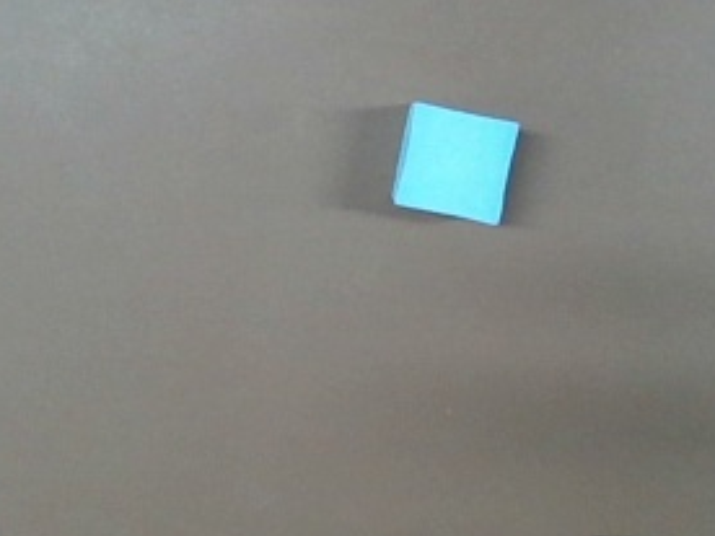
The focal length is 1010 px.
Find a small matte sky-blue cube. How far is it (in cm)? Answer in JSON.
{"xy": [457, 154], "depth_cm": 57.4}
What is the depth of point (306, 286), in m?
0.641
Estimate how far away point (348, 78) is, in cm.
63.2
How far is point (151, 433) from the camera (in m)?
0.648
